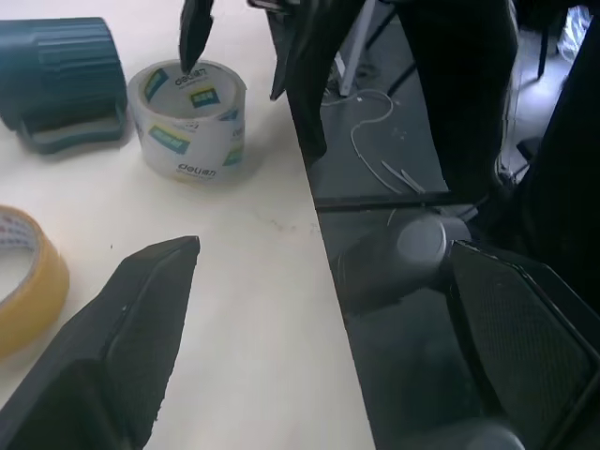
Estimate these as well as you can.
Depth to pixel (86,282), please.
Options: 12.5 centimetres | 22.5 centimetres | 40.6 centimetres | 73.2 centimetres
22.5 centimetres
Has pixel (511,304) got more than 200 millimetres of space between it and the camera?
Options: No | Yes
No
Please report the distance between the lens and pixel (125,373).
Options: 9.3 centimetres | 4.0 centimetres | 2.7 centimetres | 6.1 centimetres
6.1 centimetres
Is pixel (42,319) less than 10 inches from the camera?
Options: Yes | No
Yes
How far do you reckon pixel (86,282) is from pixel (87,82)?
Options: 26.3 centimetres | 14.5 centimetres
14.5 centimetres
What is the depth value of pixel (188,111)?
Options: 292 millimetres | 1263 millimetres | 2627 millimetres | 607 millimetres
292 millimetres
